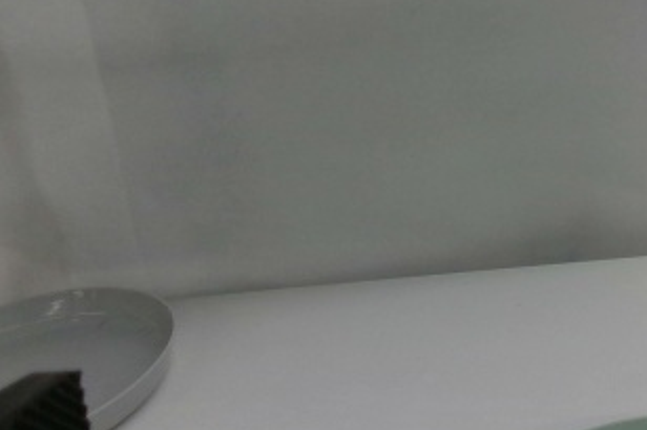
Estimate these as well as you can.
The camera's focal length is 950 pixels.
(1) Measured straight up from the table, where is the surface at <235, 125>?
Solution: ~11.6 cm
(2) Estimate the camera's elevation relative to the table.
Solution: ~26.7 cm
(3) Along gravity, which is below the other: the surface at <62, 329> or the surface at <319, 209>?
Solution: the surface at <62, 329>
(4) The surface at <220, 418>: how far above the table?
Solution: ~0.0 cm
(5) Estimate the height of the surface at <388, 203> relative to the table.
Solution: ~5.0 cm
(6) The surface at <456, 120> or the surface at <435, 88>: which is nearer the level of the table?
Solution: the surface at <456, 120>
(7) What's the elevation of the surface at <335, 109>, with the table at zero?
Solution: ~11.8 cm
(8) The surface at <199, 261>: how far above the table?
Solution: ~2.4 cm
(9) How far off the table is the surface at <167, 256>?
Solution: ~3.1 cm
